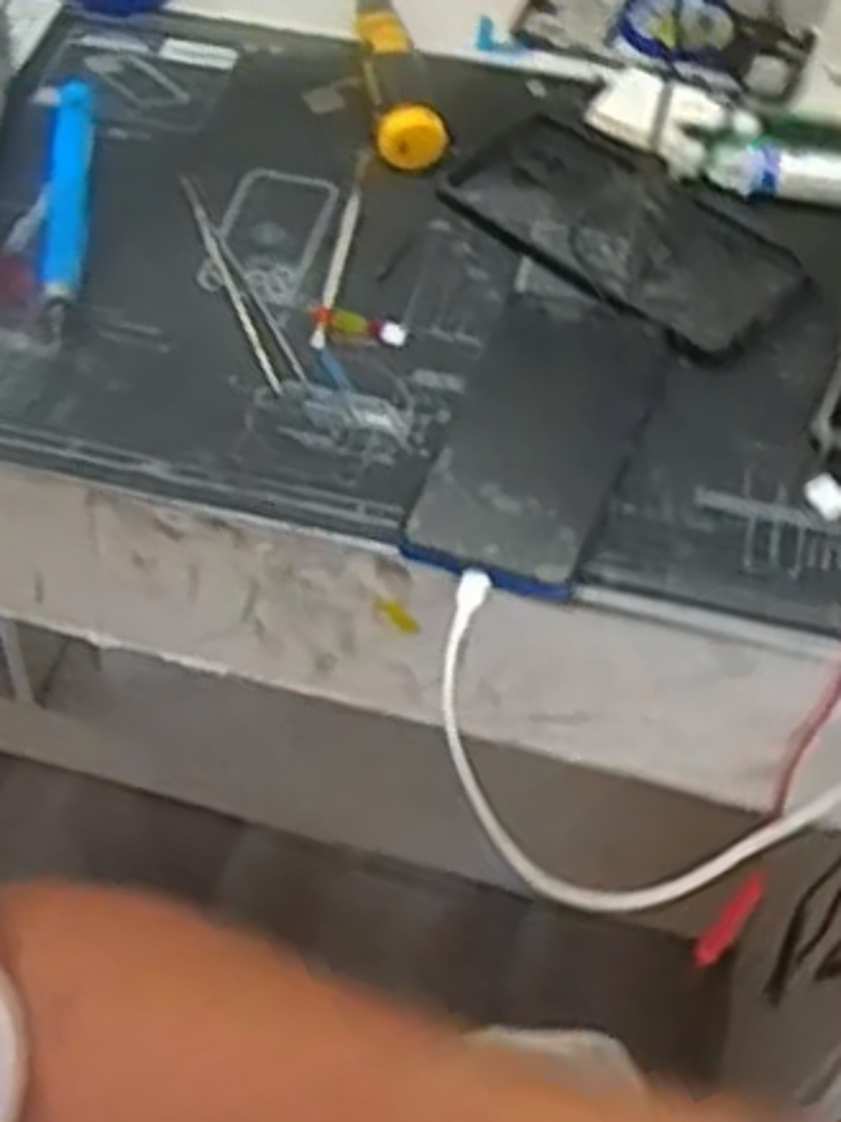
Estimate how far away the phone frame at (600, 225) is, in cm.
77.3
